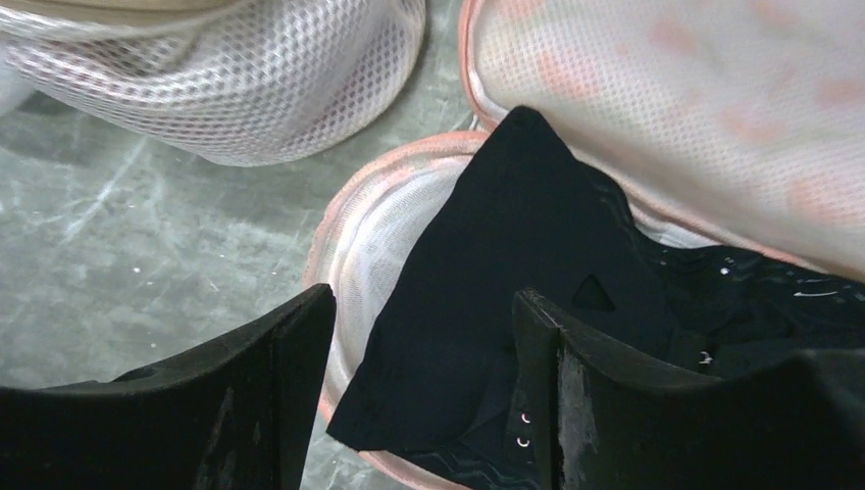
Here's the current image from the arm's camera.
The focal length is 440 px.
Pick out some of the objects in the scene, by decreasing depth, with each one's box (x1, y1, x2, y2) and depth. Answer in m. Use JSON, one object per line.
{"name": "white mesh laundry bag", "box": [302, 132, 488, 490], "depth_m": 0.206}
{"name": "black fabric garment", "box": [328, 107, 865, 481], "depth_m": 0.194}
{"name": "white mesh laundry bag", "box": [459, 0, 865, 280], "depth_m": 0.193}
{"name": "white mesh laundry bag", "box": [0, 0, 425, 166], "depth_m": 0.164}

